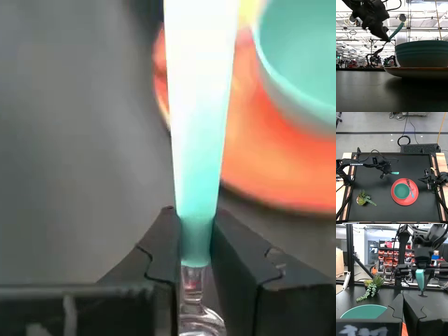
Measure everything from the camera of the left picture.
the spot at pixel column 291, row 17 depth value = 22.2 centimeters
the teal handle at column 192, row 251 compared to the spot at pixel column 157, row 177, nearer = the teal handle at column 192, row 251
lens-to-spot at pixel column 197, row 146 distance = 8.0 centimeters
